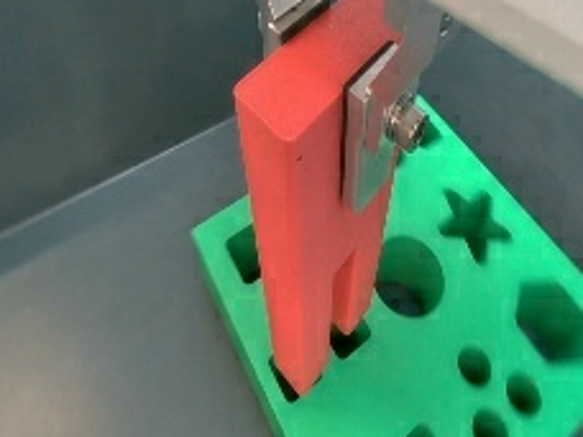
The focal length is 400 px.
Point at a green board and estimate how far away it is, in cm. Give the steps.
Location: (479, 351)
Edges: (271, 423), (574, 268)
Size in pixels = sqrt((574 - 271)^2 + (423 - 268)^2) = 340 px
Actual size ≈ 23.6 cm
Distance = focal length * actual size / size in pixels = 400 * 23.6 / 340 = 27.8 cm
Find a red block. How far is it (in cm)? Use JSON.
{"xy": [318, 256], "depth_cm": 15.3}
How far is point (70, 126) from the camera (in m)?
0.343
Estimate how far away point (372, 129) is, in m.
0.116
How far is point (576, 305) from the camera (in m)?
0.283
